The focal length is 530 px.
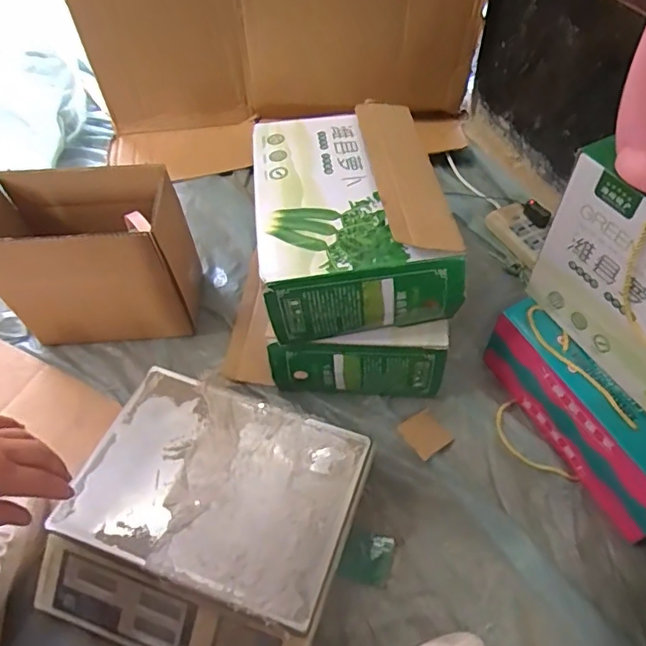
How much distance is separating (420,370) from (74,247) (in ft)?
1.692

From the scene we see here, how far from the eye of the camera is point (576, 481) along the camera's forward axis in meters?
0.783

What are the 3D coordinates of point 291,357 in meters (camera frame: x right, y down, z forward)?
(-0.045, 0.048, 0.794)

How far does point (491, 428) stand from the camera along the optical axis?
834 millimetres

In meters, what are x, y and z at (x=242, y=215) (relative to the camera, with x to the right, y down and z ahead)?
(-0.161, -0.222, 1.085)

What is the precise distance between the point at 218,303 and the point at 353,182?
1.242ft

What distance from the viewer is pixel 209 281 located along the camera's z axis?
1028 mm

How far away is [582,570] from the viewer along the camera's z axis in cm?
70.9

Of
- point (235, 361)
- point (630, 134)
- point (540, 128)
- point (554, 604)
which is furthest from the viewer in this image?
point (540, 128)

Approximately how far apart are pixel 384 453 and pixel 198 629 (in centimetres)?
31.1

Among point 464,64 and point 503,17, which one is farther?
point 464,64

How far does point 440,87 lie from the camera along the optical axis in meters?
1.228

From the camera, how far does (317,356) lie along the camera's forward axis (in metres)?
0.785

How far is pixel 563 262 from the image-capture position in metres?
0.709

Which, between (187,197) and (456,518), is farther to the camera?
(187,197)

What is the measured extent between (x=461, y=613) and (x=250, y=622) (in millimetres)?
268

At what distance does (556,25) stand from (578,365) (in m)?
0.622

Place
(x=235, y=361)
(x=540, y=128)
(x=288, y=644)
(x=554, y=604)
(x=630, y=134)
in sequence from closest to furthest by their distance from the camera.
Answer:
(x=630, y=134) < (x=288, y=644) < (x=554, y=604) < (x=235, y=361) < (x=540, y=128)

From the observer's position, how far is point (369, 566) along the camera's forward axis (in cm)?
73.8

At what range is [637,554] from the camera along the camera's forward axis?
716 millimetres

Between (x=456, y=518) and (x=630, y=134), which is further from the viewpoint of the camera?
(x=456, y=518)

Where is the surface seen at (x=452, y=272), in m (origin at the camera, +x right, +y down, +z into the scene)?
(0.164, -0.064, 0.654)

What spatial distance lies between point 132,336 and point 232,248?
0.255m
